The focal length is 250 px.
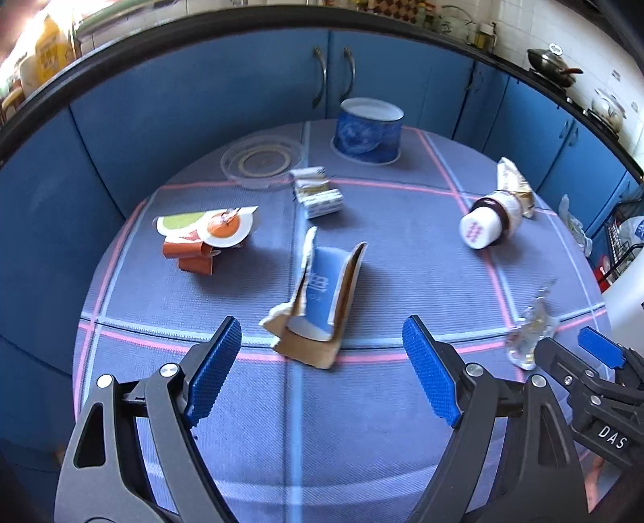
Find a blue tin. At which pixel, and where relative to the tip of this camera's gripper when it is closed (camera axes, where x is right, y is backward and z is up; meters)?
[370,130], offset (0.050, -0.096, 0.165)

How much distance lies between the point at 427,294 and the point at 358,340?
0.061 meters

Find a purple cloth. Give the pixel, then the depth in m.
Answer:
(381, 442), 0.109 m

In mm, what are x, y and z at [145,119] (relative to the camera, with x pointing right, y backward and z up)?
(-204, -200, 162)

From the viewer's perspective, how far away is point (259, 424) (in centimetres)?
11.3

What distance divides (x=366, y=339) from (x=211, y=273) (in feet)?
0.380

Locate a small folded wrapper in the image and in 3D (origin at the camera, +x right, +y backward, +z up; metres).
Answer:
[318, 192], at (-0.002, -0.206, 0.056)

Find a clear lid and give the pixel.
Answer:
[262, 160]

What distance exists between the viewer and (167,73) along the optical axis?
18.0 cm

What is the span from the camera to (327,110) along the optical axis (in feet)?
1.266

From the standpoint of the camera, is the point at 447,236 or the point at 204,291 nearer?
the point at 204,291

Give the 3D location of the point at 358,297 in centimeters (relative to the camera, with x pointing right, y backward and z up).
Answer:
(2.5, -16.3, -2.6)

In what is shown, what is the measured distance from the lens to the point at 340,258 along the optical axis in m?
0.153

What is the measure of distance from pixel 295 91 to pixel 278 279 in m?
0.306

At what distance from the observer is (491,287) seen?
0.558 feet

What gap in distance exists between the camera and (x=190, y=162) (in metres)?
0.283

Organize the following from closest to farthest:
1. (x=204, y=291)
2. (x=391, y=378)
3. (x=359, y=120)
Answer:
(x=391, y=378)
(x=204, y=291)
(x=359, y=120)

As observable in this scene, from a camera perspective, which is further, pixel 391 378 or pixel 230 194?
pixel 230 194

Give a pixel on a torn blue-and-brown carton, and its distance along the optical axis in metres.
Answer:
[323,297], 0.142 metres

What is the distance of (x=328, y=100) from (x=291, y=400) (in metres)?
0.435

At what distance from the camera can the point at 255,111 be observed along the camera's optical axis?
0.982 feet

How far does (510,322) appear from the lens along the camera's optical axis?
15.2 centimetres
